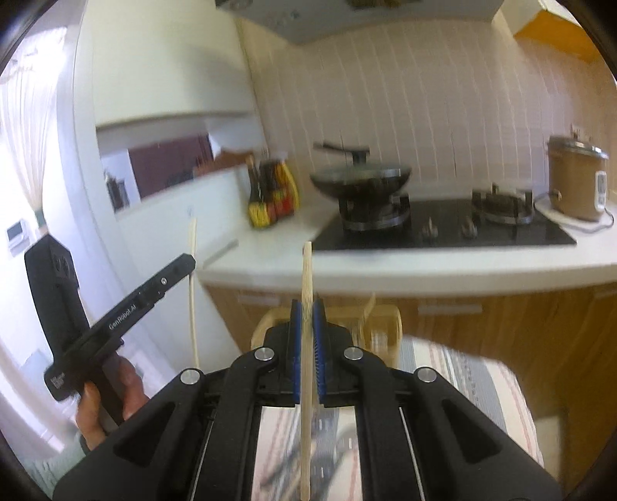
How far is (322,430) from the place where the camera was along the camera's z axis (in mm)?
279

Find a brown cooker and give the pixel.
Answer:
[577,181]

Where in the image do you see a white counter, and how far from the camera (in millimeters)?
(270,247), 701 millimeters

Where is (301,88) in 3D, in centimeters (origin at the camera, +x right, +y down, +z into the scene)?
(-2.4, -70.2, 85.8)

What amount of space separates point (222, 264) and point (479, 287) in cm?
64.7

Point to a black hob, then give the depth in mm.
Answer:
(444, 231), 517 mm

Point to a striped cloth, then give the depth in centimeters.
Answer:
[463,378], 27.5 centimeters

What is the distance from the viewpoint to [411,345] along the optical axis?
0.38m

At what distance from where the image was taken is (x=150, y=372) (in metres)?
0.65

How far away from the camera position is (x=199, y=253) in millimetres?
702

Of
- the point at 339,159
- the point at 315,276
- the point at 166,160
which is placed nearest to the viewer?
the point at 315,276

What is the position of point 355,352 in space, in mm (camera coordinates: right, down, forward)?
(18, 37, 80)

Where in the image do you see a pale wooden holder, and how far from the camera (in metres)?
(382, 324), 0.286 metres

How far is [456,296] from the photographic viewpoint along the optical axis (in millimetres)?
397

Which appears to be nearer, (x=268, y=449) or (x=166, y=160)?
(x=268, y=449)

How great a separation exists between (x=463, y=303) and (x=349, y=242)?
1.036 feet

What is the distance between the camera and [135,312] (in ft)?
0.41

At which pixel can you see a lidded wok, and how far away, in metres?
(361, 175), 0.551 metres

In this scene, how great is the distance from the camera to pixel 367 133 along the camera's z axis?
855mm

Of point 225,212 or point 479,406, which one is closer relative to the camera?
point 479,406

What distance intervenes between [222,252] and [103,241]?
401mm

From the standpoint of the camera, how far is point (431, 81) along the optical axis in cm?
64.3

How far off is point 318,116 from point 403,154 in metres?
0.39
